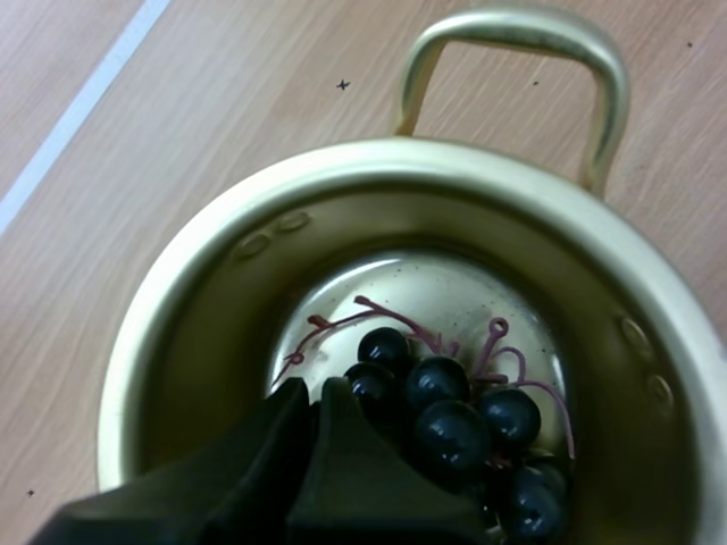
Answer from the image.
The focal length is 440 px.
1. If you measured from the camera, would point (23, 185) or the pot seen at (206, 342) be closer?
Of the two, point (23, 185) and the pot seen at (206, 342), the one nearest the camera is the pot seen at (206, 342).
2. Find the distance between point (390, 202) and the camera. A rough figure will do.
The camera is separated from point (390, 202) by 13 centimeters.
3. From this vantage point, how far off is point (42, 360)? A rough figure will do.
Point (42, 360) lies at roughly 21 centimeters from the camera.
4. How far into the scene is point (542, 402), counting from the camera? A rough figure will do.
The distance from the camera to point (542, 402) is 16 centimeters.
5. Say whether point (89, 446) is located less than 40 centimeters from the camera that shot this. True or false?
True.
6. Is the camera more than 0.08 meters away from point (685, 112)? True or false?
True.
